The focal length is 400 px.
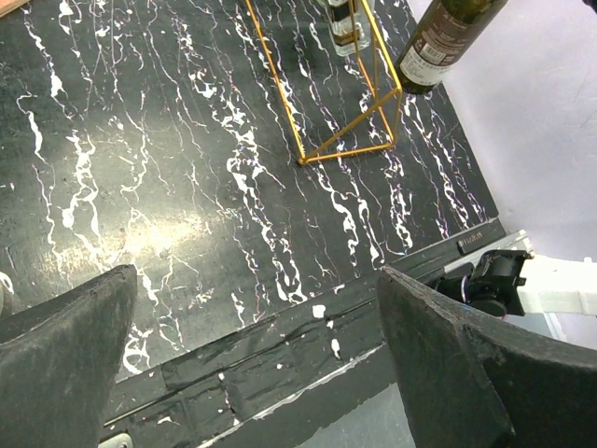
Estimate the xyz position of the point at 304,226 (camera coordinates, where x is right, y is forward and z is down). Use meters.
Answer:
(0.007, 0.580, 0.003)

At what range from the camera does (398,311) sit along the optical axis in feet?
0.431

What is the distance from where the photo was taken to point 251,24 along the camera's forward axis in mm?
628

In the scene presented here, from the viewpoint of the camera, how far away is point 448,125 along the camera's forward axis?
2.705 ft

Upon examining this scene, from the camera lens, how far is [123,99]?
19.12 inches

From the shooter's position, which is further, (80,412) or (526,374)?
(80,412)

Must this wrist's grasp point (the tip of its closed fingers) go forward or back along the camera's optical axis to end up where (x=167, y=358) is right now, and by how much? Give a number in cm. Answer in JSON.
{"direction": "forward", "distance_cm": 28.7}

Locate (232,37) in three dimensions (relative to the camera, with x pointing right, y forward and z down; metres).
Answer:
(-0.100, 0.601, -0.280)

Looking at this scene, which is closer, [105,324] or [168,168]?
[105,324]

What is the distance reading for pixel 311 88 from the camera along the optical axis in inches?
25.89

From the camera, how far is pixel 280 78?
628 millimetres

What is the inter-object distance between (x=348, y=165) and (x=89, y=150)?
38.2 centimetres

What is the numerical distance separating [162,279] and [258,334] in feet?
0.457

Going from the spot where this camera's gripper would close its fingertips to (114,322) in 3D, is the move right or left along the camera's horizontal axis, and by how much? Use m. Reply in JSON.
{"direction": "left", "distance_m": 0.041}

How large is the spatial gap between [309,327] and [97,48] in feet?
1.481

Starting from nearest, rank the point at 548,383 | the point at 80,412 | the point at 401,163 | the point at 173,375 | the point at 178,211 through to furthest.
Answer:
the point at 548,383 < the point at 80,412 < the point at 173,375 < the point at 178,211 < the point at 401,163

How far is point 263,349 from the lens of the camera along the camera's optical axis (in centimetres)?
50.2

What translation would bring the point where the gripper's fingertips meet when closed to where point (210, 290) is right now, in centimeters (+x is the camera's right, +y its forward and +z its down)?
(-9.1, 33.3, 6.2)

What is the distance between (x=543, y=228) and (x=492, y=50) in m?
0.349

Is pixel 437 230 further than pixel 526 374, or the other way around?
pixel 437 230

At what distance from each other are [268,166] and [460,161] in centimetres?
43.1

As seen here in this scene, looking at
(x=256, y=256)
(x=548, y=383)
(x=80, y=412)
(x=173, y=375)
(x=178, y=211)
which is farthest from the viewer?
(x=256, y=256)

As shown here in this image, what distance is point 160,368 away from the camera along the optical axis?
0.434m

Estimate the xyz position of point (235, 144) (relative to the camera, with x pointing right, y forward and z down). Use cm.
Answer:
(-8.8, 55.5, -11.0)

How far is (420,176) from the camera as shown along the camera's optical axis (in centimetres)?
73.9

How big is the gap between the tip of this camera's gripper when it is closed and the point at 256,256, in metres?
0.382

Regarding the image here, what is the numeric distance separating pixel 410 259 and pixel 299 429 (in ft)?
1.054
